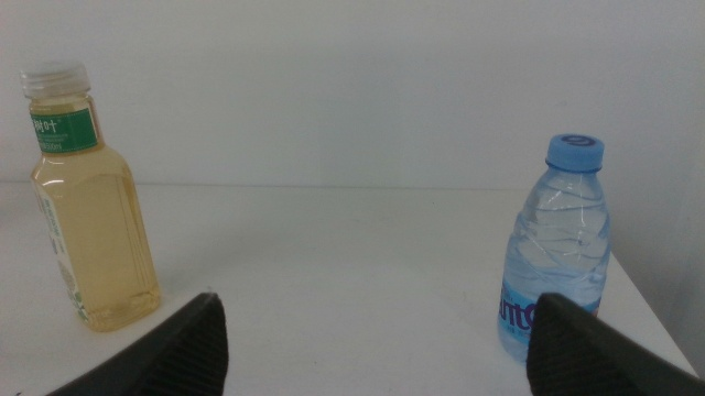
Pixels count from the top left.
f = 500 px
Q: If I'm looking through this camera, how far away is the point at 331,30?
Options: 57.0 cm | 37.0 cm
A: 57.0 cm
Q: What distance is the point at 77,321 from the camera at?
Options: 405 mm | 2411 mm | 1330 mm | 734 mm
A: 405 mm
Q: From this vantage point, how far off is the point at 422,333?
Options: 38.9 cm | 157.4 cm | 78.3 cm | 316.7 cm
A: 38.9 cm
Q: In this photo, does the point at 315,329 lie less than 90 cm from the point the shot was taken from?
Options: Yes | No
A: Yes
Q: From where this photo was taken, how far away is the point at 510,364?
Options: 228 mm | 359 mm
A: 359 mm
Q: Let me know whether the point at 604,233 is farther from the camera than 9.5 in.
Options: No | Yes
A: Yes
